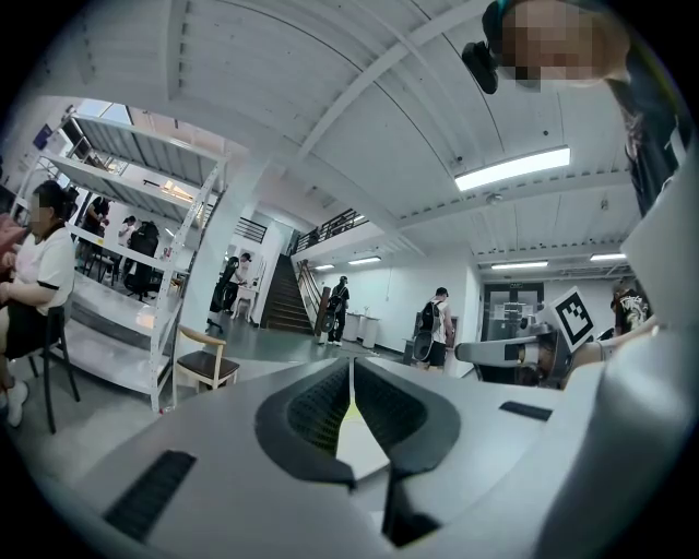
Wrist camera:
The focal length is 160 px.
Question: For this image, is the camera closer to pixel (391, 221) or not, when compared with the stairs located at (286, 302)? Write 1 for yes and 0 for no.
Answer: 1

Question: From where the camera sits, does pixel (197, 285) lie nearer than pixel (415, 270)? Write 1 for yes and 0 for no.
Answer: 1

Question: What's the z-distance of pixel (430, 161) from the camera (m)? No need to be exact.
Answer: 1.6 m

Question: What is the direct line distance between the stairs located at (286, 302) and pixel (225, 216) (m)? No need to be exact.
Answer: 3.0 m

Question: How far does pixel (275, 353) lie from the point of view of this shot (m)? No need to be exact.
Answer: 1.9 m

Question: Please tell me the depth of pixel (225, 216) as seen from the camera. (Unit: m) No need to be exact.
Answer: 1.3 m

Question: Distance, pixel (275, 353) to pixel (399, 337) (m)? No need to be exact.
Answer: 2.7 m

Question: Depth to pixel (399, 337), please. (Unit: m) No need to be exact.
Answer: 3.5 m

